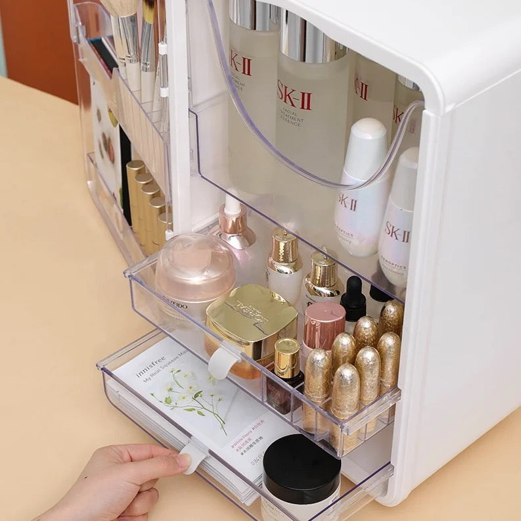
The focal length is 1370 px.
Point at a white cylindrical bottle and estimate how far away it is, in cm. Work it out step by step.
Position in the image: (399, 220)
Endpoints: (391, 283), (408, 149)
Apparent size = √((408 − 391)² + (283 − 149)²) = 135 px
Physical size ≈ 10.1 cm
Depth = focal length × physical size ÷ apparent size = 1370 × 10.1 ÷ 135 = 102.5 cm
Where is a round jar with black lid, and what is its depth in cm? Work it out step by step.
Position in the image: (298, 478)
Endpoints: (285, 520), (310, 440)
Apparent size = √((310 − 285)² + (520 − 440)²) = 84 px
Physical size ≈ 7.0 cm
Depth = focal length × physical size ÷ apparent size = 1370 × 7.0 ÷ 84 = 114.2 cm
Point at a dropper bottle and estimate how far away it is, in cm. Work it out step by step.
Position in the image: (240, 242)
Endpoints: (226, 194), (259, 284)
Apparent size = √((259 − 226)² + (284 − 194)²) = 96 px
Physical size ≈ 8.7 cm
Depth = focal length × physical size ÷ apparent size = 1370 × 8.7 ÷ 96 = 124.2 cm
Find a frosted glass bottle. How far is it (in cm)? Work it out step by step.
Position in the image: (309, 119)
Endpoints: (305, 228), (311, 25)
Apparent size = √((311 − 305)² + (228 − 25)²) = 203 px
Physical size ≈ 16.1 cm
Depth = focal length × physical size ÷ apparent size = 1370 × 16.1 ÷ 203 = 108.7 cm
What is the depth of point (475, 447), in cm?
124.1
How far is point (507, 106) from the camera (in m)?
0.97
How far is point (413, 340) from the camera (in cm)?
103.5
